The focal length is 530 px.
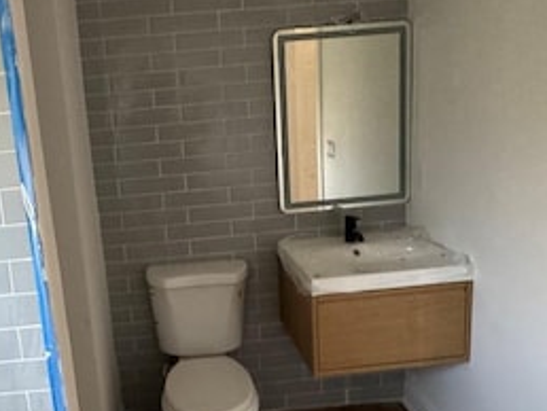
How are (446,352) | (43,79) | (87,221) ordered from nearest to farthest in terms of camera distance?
(43,79) → (87,221) → (446,352)

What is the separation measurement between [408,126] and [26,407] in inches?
75.9

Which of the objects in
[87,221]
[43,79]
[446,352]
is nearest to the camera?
[43,79]

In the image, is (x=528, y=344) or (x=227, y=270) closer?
(x=528, y=344)

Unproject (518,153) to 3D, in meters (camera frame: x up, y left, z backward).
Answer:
(0.16, -0.72, -1.81)

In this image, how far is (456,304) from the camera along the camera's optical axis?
2.15m

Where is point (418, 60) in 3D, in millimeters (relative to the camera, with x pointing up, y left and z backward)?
(599, -560, -2349)

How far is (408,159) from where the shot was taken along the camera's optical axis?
8.15ft

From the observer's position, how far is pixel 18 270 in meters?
0.99

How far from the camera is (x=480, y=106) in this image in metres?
1.98

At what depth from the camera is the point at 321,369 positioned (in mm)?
2068

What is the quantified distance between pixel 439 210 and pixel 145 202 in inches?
47.6

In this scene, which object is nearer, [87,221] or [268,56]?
[87,221]

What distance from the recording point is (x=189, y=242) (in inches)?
91.2

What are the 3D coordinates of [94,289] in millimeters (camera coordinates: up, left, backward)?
(-306, 667, -1851)

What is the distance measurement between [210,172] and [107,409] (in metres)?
1.04

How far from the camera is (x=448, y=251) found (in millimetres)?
2266

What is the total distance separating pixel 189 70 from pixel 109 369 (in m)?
1.28

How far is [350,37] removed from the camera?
7.62ft

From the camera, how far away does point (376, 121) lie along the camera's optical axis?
95.6 inches

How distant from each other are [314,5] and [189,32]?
1.74 feet

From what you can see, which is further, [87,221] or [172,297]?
[172,297]

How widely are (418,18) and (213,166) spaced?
40.3 inches
